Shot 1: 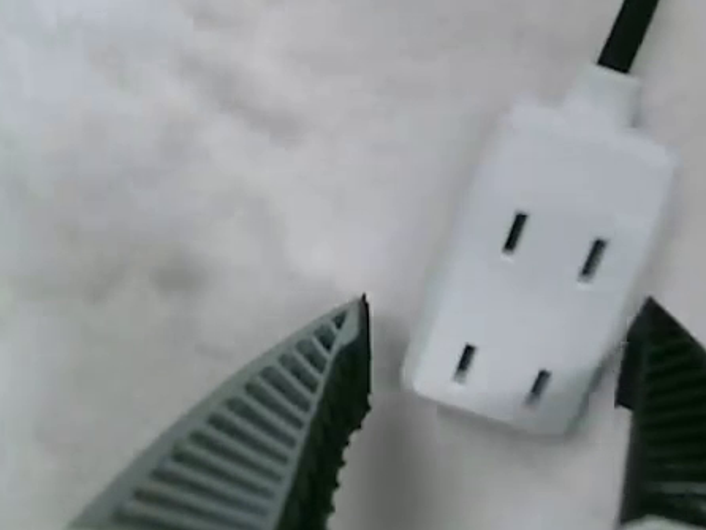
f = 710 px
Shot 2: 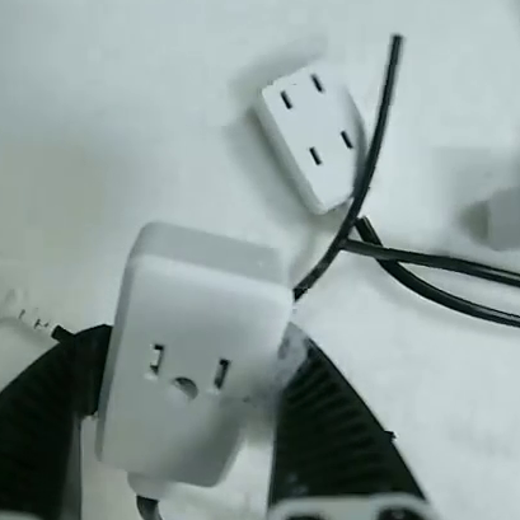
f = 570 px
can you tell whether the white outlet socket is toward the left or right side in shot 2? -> Left
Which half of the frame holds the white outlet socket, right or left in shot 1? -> Right
